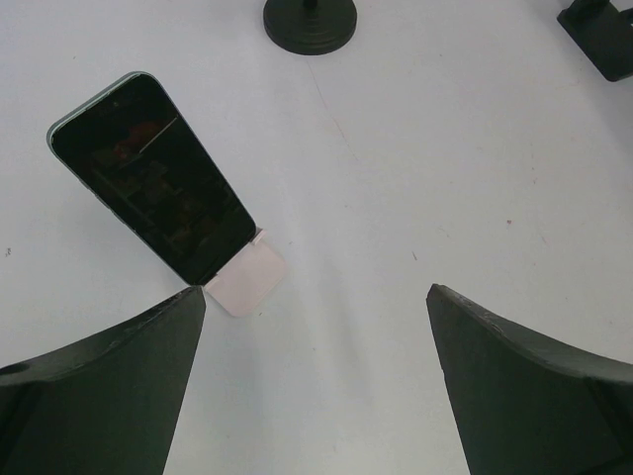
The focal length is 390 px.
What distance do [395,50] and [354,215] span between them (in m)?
0.221

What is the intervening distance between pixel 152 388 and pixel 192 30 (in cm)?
47.1

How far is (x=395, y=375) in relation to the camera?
0.329m

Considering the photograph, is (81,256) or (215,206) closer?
(215,206)

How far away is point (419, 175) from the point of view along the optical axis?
0.398 m

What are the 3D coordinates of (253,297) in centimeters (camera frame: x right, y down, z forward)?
(-5.9, 5.1, 34.6)

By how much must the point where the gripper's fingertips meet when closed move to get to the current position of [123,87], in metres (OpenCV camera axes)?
(-0.109, -0.104, 0.066)

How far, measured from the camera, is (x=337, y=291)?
1.159ft

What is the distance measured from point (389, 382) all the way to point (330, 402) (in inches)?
2.05

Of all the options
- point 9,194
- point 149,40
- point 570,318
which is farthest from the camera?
point 149,40

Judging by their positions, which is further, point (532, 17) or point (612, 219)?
point (532, 17)

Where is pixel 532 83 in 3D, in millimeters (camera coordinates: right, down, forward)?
(248, -183, 446)

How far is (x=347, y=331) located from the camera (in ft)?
1.118

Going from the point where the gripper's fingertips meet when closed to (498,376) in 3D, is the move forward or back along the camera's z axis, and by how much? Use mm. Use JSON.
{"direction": "back", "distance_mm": 59}

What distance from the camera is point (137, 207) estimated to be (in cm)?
24.4

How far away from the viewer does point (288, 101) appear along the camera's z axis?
426mm

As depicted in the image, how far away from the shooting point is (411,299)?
0.353m

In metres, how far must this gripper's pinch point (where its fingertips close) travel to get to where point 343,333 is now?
0.203

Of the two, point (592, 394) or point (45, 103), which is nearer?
point (592, 394)

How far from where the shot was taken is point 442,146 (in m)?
0.411

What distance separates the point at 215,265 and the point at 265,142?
16.3cm

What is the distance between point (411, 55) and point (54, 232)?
1.403 feet

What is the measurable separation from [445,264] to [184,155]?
249mm

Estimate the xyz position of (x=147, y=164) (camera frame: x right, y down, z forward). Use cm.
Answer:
(-10.7, -4.7, 23.8)

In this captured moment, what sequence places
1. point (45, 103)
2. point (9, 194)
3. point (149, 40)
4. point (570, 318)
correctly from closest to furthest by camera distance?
point (570, 318) → point (9, 194) → point (45, 103) → point (149, 40)

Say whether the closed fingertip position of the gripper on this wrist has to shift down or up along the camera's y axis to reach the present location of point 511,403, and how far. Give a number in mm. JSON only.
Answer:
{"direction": "down", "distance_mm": 18}

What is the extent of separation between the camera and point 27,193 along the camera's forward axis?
0.377 meters
